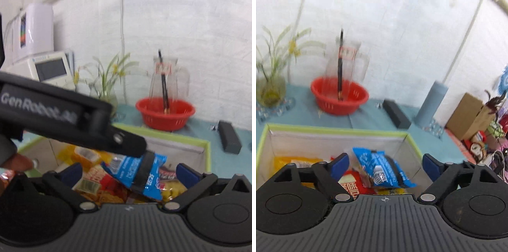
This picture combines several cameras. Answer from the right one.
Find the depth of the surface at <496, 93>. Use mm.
approx. 853 millimetres
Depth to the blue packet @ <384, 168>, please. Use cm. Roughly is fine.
approx. 21 centimetres
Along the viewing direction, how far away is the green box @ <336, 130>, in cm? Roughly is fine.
approx. 24 centimetres
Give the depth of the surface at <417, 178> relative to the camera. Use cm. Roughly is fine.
approx. 26 centimetres
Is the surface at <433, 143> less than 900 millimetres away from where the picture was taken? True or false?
true
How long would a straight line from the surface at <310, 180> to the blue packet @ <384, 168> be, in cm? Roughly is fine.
approx. 13 centimetres
